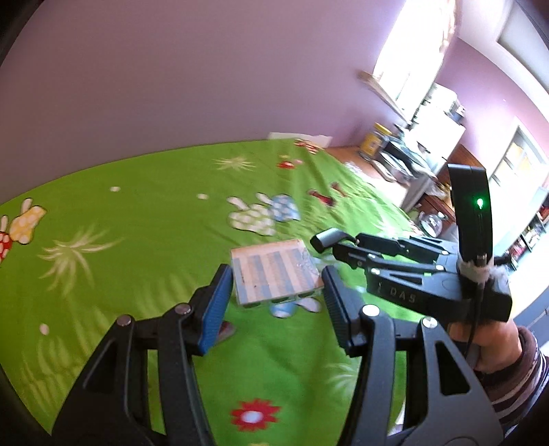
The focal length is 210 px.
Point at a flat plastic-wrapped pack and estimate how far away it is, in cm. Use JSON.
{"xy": [271, 271], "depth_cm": 11.8}
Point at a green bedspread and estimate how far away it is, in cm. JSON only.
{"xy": [137, 223], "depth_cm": 17.4}
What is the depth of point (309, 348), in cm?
15.0
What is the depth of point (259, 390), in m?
0.112
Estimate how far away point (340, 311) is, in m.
0.080
